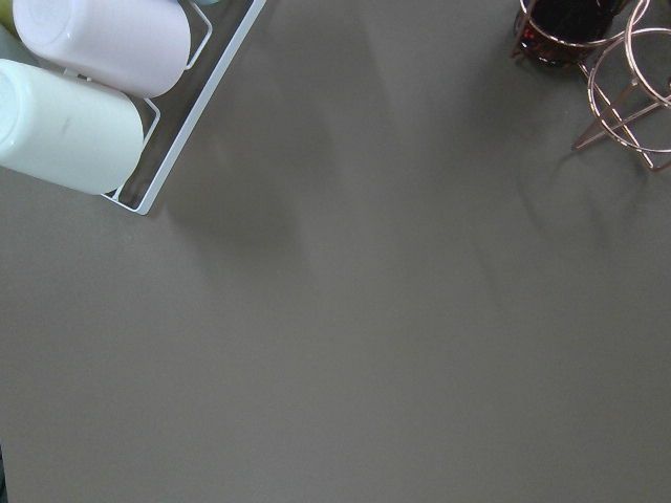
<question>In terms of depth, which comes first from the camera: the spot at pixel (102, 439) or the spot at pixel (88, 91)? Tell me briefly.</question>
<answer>The closer one is the spot at pixel (88, 91).</answer>
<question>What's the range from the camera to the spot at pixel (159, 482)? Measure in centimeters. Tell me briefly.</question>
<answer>39.6cm, roughly.</answer>
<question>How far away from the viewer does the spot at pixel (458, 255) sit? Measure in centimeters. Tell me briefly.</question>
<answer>38.3cm, roughly.</answer>
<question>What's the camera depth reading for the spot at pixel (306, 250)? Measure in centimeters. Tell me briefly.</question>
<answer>Estimated at 40.1cm.</answer>
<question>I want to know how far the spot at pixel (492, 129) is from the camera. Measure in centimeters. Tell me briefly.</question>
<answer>Somewhere near 39.1cm.</answer>
